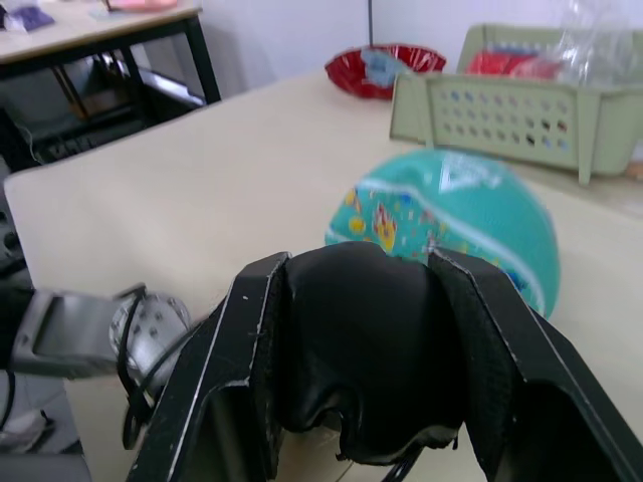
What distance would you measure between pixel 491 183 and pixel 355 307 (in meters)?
0.215

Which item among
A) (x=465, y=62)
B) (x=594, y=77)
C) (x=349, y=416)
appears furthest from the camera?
(x=465, y=62)

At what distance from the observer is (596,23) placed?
0.468m

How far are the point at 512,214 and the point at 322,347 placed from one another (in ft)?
0.718

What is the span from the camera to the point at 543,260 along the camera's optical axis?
248 mm

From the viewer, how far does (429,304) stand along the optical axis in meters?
0.078

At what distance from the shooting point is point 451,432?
0.071 m

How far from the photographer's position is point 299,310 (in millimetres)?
75

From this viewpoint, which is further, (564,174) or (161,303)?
(564,174)

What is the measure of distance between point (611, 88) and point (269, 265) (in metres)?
0.479

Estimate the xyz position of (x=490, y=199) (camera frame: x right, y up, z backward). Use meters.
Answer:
(0.110, 0.024, -0.250)

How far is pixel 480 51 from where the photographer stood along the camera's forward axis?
2.181 feet

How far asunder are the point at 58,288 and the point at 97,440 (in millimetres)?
210

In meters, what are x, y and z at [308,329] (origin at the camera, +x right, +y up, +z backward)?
(-0.002, -0.017, -0.072)

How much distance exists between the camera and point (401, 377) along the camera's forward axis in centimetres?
6.8

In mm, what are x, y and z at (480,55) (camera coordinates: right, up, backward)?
(272, 304, -649)

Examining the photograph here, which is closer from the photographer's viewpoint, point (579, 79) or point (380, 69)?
point (579, 79)

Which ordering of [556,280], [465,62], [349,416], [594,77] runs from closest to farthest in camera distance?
[349,416] → [556,280] → [594,77] → [465,62]

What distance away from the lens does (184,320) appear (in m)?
0.294

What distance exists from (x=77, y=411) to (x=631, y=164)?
2.099ft

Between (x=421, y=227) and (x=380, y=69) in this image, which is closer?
(x=421, y=227)

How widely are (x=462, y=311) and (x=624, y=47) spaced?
1.797 feet

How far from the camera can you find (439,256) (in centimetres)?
8.7
